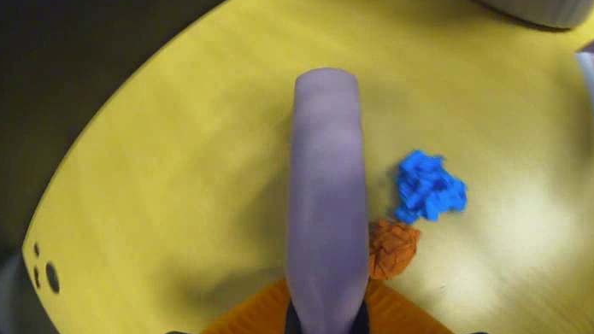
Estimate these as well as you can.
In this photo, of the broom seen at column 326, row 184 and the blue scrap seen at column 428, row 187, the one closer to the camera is the broom.
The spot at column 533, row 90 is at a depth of 14.7 centimeters.
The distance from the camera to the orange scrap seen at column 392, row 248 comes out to 13.7 centimeters.
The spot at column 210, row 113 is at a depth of 22.8 centimeters.
